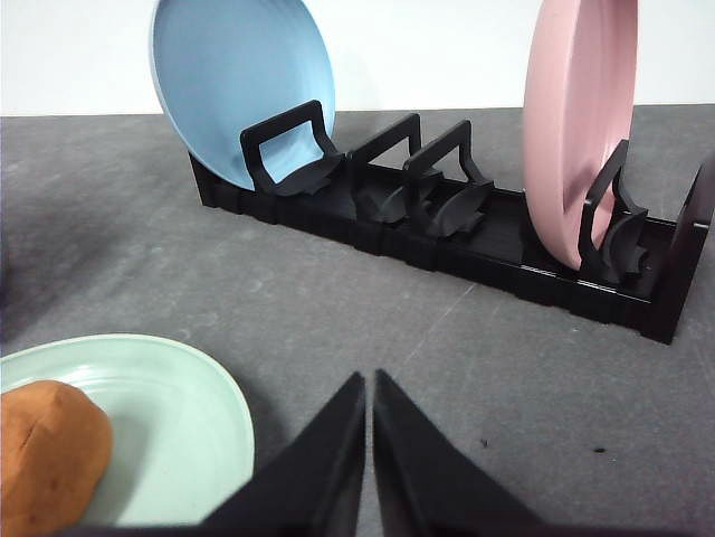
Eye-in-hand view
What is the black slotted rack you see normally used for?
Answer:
It is normally used for holding plates upright so they can dry or be stored.
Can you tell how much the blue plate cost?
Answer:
No, I can't tell the blue plate's price from what I see.
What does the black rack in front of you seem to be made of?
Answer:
The black rack seems to be made of plastic.
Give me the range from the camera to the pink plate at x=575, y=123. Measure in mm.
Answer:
320 millimetres
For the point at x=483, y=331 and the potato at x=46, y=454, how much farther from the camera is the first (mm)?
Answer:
119 millimetres
